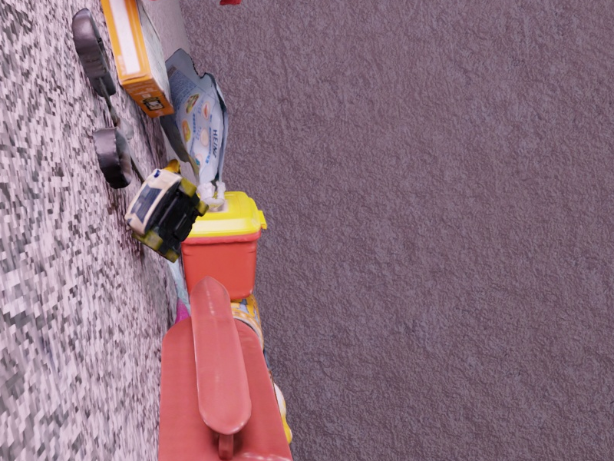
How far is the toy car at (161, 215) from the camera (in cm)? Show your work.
Opposite edges: (186, 178), (144, 245)
True size across the view ≈ 4.5 cm
Size in pixels = √((186 - 144)² + (245 - 178)²) = 79 px
Focal length ≈ 700 px
Distance = focal length · true size / size in pixels = 700 · 4.5 / 79 = 39.9 cm
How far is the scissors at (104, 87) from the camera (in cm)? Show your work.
Opposite edges: (74, 14), (126, 187)
True size across the view ≈ 10.7 cm
Size in pixels = √((126 - 74)² + (187 - 14)²) = 181 px
Distance = focal length · true size / size in pixels = 700 · 10.7 / 181 = 41.4 cm
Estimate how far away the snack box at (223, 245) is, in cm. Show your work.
Opposite edges: (231, 191), (231, 300)
True size across the view ≈ 9.8 cm
Size in pixels = 300 - 191 = 109 px
Distance = focal length · true size / size in pixels = 700 · 9.8 / 109 = 62.9 cm
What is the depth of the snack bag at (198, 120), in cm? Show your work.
Opposite edges: (179, 48), (219, 210)
True size across the view ≈ 15.3 cm
Size in pixels = √((219 - 179)² + (210 - 48)²) = 167 px
Distance = focal length · true size / size in pixels = 700 · 15.3 / 167 = 64.1 cm
